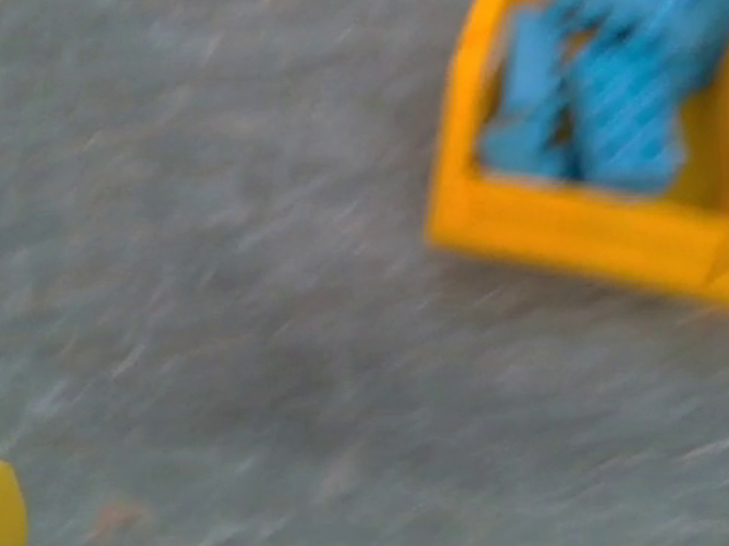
(1) How far back from the lens is pixel (73, 413)? Tell me briefly.
Solution: Looks like 0.270m.
(2) what is distance of pixel (10, 8) to the camera
Tell me briefly.
Solution: That's 0.389m.
(3) Quick one: depth of pixel (221, 422)? Tell me briefly.
Solution: It's about 0.267m away.
(4) Less than 0.2m from the camera: is that where pixel (661, 382) is?
Solution: no
(5) What is the depth value of pixel (123, 173)? Tell me briefly.
Solution: Close to 0.328m.
(6) Need to know if pixel (263, 126) is further from the camera than pixel (313, 334).
Solution: yes
